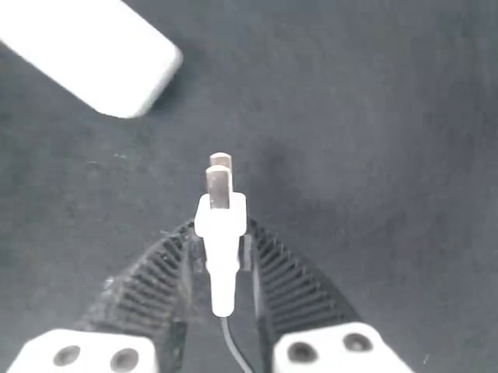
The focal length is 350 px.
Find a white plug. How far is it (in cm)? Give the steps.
Location: (220, 221)
Opposite edges: (198, 235), (243, 235)
Apparent size = 243 - 198 = 45 px
Physical size ≈ 1.5 cm
Depth = focal length × physical size / apparent size = 350 × 1.5 / 45 = 11.7 cm
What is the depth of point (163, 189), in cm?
14.1
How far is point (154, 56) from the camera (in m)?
0.110
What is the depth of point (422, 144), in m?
0.146
